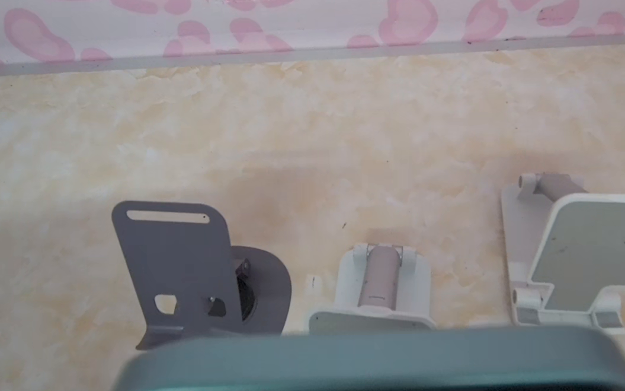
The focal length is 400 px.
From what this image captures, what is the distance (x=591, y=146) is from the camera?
30.3cm

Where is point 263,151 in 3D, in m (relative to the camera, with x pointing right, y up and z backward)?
(-0.039, 0.035, -0.359)

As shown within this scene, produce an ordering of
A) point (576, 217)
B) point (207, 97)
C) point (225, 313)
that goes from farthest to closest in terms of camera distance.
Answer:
point (207, 97)
point (225, 313)
point (576, 217)

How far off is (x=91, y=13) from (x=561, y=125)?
0.45m

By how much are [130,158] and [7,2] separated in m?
0.20

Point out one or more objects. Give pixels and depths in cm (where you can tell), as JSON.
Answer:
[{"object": "teal phone", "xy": [371, 364]}, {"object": "white stand", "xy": [375, 291], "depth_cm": 22.3}]

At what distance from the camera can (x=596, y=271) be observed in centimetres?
20.9

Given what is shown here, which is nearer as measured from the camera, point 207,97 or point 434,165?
point 434,165

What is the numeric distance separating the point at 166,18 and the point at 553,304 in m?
0.42

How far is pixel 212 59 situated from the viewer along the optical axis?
0.42 metres

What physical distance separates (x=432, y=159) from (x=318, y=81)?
134 mm

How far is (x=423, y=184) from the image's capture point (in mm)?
315

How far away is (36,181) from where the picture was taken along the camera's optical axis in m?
0.39

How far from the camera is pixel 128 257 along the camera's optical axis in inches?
8.95

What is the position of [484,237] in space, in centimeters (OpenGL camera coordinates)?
(13.1, -2.9, -28.4)

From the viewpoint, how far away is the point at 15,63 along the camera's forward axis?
18.73 inches

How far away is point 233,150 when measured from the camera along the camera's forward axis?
36.5 cm

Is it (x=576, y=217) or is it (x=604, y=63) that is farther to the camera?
(x=604, y=63)
